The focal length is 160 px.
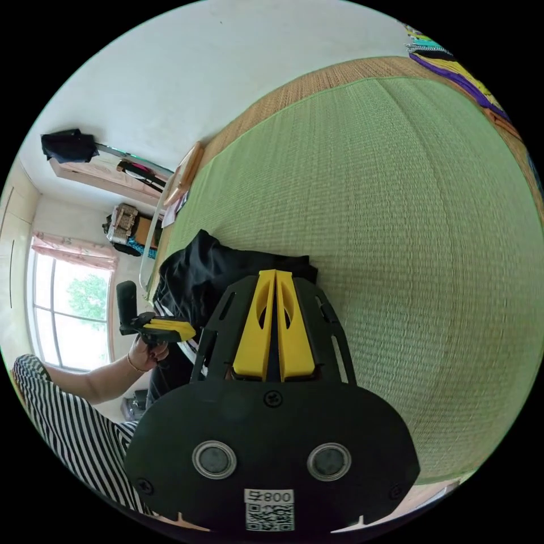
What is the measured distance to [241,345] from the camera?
0.226ft

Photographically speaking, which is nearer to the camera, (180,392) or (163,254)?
(180,392)

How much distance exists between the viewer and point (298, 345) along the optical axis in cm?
7.0

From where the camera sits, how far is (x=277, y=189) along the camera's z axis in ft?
0.922

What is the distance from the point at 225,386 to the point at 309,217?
0.757ft

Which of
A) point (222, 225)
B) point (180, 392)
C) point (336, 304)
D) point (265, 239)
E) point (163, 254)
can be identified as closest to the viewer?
point (180, 392)

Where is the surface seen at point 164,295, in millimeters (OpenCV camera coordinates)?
(-362, 59, 453)

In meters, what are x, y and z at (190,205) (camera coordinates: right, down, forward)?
(-0.402, -0.345, 0.657)

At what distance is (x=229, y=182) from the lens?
0.428 m

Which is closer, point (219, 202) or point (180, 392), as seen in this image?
point (180, 392)

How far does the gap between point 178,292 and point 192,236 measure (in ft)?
0.810

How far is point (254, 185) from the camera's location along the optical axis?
336 mm

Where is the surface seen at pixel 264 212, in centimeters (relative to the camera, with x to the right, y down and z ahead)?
(-1.9, -12.7, 29.6)

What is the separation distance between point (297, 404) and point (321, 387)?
11 millimetres

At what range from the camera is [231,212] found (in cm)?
37.8

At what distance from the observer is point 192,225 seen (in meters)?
0.560

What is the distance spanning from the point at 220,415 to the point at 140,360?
1.280 ft

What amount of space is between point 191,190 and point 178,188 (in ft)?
0.374

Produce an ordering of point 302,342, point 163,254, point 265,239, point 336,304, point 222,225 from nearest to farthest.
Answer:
point 302,342
point 336,304
point 265,239
point 222,225
point 163,254

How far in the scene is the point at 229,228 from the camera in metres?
0.365

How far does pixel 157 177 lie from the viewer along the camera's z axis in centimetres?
107.4

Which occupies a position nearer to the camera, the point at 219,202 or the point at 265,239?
the point at 265,239

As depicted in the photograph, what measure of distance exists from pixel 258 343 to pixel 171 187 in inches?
52.63
